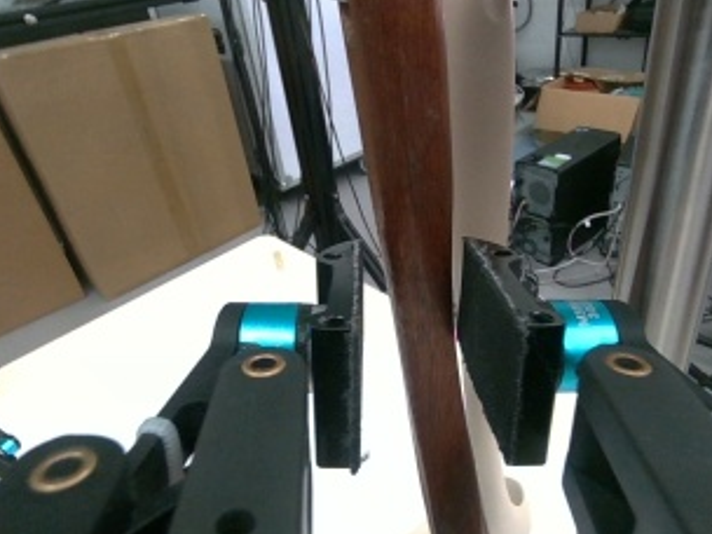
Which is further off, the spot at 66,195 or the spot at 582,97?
The spot at 582,97.
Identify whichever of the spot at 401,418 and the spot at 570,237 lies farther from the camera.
The spot at 570,237.
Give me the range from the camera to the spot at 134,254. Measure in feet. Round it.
~7 feet.
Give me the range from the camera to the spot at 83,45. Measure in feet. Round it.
~6 feet.
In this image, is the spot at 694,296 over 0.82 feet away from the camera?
No.
